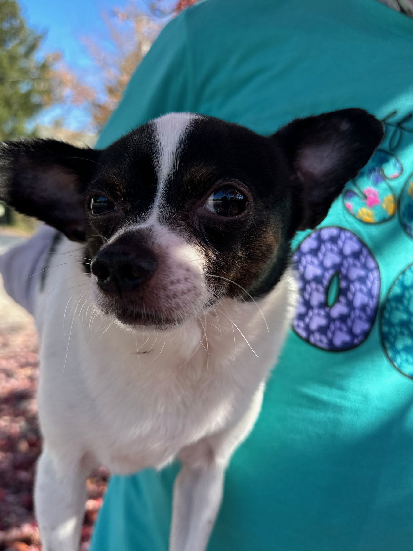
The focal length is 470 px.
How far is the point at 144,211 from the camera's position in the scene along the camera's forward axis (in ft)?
4.03

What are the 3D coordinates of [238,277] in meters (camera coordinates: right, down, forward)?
(0.09, 0.00, 1.33)

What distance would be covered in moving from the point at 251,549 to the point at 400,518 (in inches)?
17.7

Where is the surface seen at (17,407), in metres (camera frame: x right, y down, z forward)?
(-2.06, 1.44, 5.12)

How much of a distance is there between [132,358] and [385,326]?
75 cm

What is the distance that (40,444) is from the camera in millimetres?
4515

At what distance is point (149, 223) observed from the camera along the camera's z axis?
1178 millimetres

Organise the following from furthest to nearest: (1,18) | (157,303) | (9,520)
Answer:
(1,18) → (9,520) → (157,303)

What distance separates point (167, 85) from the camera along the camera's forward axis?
1.54 metres

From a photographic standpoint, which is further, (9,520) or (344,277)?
(9,520)

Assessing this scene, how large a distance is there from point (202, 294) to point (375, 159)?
0.71 meters

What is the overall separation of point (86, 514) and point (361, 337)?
3.15m

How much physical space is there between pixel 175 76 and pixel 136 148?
41 centimetres

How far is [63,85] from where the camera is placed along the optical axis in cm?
2215

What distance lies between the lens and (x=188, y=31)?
5.00 feet

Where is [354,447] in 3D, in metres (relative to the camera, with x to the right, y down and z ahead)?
(0.43, 0.50, 1.37)

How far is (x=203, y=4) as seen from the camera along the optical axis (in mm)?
1618

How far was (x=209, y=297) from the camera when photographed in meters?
1.27

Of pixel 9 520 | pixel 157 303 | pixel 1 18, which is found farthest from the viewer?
pixel 1 18

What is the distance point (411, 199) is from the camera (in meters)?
1.43

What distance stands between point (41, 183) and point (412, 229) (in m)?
1.12

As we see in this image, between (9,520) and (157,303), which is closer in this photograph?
(157,303)

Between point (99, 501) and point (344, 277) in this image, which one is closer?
point (344, 277)
